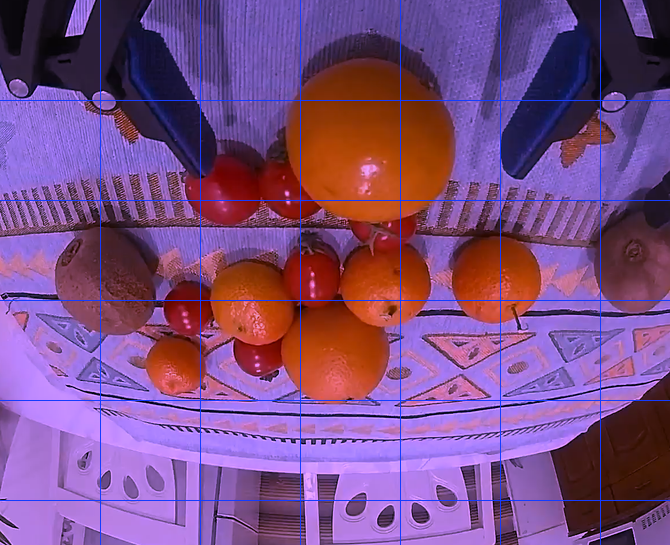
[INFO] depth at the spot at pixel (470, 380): 0.263 m
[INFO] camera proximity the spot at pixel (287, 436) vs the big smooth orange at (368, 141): the big smooth orange at (368, 141)
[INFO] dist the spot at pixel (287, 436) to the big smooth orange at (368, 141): 0.317 m
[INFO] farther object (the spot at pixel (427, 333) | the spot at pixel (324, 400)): the spot at pixel (427, 333)
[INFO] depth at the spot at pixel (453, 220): 0.165 m
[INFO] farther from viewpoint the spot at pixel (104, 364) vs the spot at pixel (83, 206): the spot at pixel (104, 364)
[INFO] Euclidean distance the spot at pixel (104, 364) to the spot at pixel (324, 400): 0.207 m
